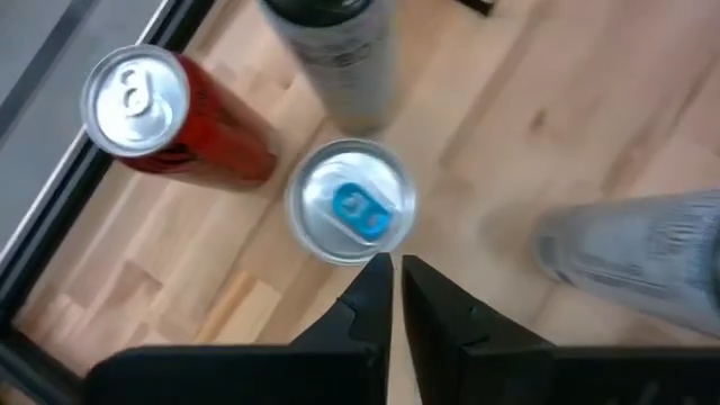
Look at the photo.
Suppose the red can at <146, 114> slid a tiny bit left within the picture. Would its on-screen distance from the tall silver can at <629, 259> grow?
yes
If a laser pointer's dot moved from the tall silver can at <629, 259> to the red can at <146, 114> on a screen displaying this picture, would it travel left or right?
left
